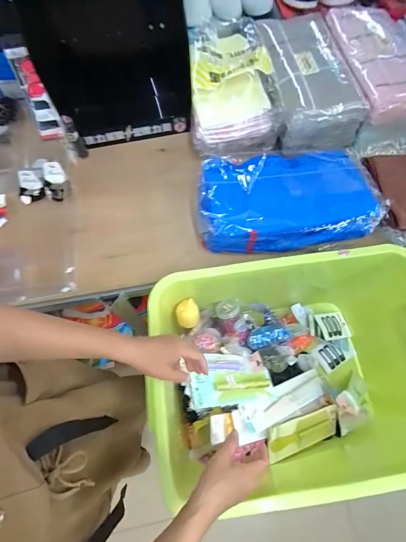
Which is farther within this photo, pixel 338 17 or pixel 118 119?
pixel 118 119

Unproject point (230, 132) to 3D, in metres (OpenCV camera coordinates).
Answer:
(0.064, -0.316, 0.656)

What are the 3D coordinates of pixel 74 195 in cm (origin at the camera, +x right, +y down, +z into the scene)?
(-30.0, -17.5, 67.0)

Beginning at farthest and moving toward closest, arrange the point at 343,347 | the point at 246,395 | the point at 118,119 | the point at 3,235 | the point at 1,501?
the point at 118,119, the point at 343,347, the point at 3,235, the point at 246,395, the point at 1,501

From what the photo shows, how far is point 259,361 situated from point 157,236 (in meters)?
0.355

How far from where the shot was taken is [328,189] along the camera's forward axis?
1.910 feet

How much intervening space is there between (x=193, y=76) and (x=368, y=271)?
1.906 feet

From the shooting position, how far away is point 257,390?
0.592 meters

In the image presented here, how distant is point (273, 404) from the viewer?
59.1 cm

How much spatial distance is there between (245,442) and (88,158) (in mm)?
728

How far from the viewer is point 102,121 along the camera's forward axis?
0.949 m

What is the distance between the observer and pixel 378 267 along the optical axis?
62.1 centimetres

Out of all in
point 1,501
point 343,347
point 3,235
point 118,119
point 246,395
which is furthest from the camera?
point 118,119

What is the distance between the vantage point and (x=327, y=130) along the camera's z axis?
0.644 meters

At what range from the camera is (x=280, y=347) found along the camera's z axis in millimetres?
739

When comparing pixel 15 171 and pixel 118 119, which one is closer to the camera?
pixel 15 171

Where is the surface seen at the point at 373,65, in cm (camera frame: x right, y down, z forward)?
(37.8, -45.5, 63.7)

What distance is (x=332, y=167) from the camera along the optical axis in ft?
1.943

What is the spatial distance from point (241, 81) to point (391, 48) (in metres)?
0.347

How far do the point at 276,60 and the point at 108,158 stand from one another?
17.83 inches

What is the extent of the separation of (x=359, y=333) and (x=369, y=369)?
9.8 cm

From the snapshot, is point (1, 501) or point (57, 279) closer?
point (1, 501)

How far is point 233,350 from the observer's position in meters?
0.636
